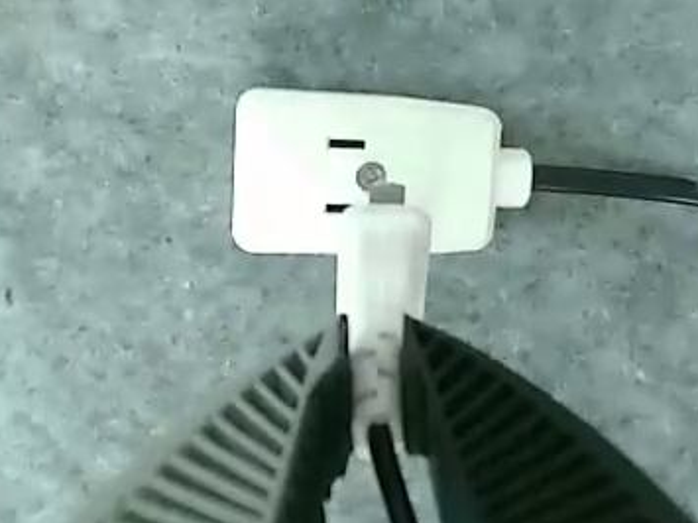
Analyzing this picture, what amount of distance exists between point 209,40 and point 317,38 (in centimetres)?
2.1

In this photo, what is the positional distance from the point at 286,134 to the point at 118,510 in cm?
7.7

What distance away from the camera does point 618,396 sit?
187 mm

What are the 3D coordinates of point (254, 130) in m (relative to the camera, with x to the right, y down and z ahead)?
(-0.016, -0.023, 0.155)

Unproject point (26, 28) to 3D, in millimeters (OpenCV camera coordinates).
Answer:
(-63, -46, 180)

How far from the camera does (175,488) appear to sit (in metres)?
0.097

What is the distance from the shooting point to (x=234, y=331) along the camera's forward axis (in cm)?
19.4

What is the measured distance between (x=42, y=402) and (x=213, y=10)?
9.2cm

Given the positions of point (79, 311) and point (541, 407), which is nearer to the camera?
point (541, 407)

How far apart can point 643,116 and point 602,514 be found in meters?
0.102

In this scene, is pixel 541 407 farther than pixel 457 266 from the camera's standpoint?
No

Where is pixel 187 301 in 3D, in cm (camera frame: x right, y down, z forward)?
(-3.4, 0.8, 19.4)

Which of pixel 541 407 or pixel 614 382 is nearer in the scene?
pixel 541 407

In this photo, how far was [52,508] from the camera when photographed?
20.8 centimetres

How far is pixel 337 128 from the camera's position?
154 mm

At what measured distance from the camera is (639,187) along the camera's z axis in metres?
0.170

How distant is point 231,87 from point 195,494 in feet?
0.332

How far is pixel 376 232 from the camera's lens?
0.132 m

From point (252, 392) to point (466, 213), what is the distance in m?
0.058

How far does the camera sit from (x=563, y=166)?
0.172 metres

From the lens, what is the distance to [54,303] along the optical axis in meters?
0.198
